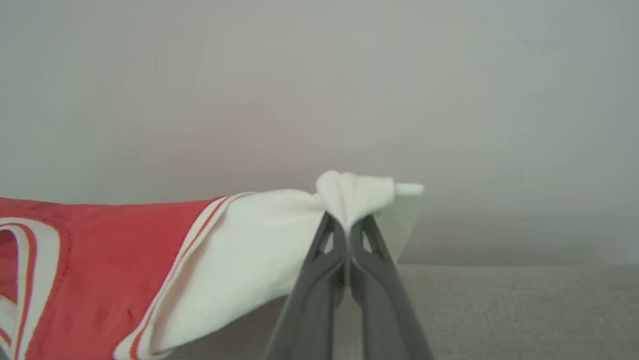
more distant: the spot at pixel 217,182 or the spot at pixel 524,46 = The spot at pixel 217,182
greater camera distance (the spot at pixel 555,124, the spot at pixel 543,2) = The spot at pixel 555,124
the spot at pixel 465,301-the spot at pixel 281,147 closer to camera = The spot at pixel 465,301
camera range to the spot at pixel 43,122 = 420 mm
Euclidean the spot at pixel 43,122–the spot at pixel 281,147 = 314 mm
